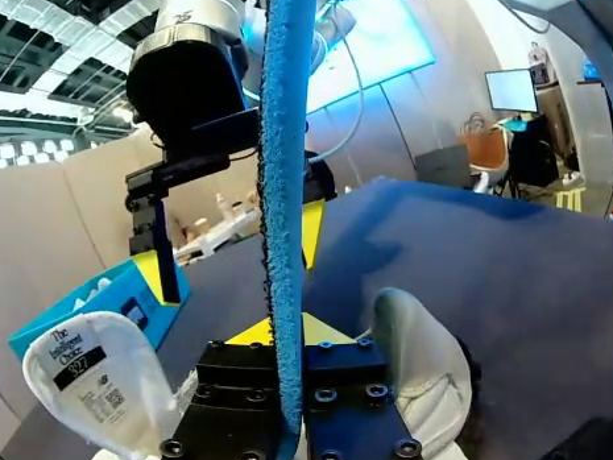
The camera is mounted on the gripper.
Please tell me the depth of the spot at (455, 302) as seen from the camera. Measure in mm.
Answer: Looks like 247 millimeters.
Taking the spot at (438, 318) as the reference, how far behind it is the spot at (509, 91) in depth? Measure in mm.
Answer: 1468 millimeters more distance.
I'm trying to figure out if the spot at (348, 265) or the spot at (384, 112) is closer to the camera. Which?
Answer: The spot at (348, 265) is the nearer one.
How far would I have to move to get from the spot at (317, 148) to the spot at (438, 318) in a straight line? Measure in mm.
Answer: Just about 1834 millimeters.
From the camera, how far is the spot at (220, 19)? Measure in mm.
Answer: The spot at (220, 19) sits about 191 millimeters away.
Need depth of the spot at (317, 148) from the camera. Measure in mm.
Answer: It's 1947 millimeters away.
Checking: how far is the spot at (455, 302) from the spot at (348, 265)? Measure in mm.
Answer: It's about 212 millimeters.
